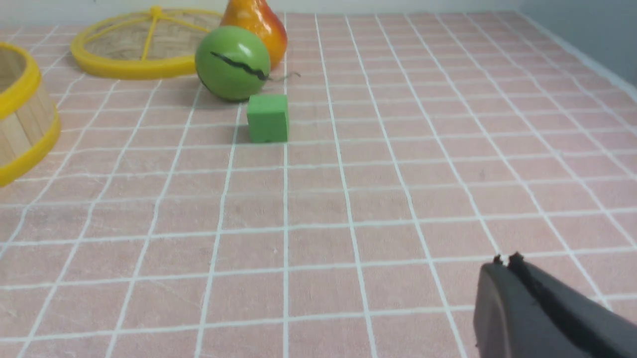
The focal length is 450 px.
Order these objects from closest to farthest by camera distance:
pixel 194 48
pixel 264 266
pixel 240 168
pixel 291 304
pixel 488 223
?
1. pixel 291 304
2. pixel 264 266
3. pixel 488 223
4. pixel 240 168
5. pixel 194 48

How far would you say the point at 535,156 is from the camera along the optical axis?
0.400 meters

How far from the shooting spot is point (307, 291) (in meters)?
0.283

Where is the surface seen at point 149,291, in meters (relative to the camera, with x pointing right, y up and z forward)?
(-0.112, -0.065, 0.284)

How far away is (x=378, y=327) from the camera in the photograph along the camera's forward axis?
26.2cm

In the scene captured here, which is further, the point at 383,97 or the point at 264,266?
the point at 383,97

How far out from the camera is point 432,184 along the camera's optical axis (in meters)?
0.369

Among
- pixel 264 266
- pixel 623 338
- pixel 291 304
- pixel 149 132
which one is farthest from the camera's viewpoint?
pixel 149 132

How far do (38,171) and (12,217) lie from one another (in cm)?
5.9

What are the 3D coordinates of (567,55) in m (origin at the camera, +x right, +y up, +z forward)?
(0.305, 0.169, 0.580)

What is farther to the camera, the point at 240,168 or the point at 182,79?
the point at 182,79

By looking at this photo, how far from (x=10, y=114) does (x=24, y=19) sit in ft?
1.391

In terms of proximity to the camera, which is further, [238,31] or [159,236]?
[238,31]

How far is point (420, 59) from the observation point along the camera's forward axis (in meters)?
0.572

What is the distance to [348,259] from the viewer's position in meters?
0.304

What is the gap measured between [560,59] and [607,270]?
0.364m

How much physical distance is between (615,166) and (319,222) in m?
0.260

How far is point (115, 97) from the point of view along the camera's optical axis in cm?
49.4

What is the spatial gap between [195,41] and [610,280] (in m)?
0.487

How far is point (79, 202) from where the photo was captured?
35.3cm

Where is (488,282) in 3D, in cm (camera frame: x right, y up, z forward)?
(3.5, -2.1, 10.0)

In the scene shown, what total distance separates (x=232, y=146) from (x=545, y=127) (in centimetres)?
30.0

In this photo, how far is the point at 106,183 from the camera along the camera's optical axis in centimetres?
37.1
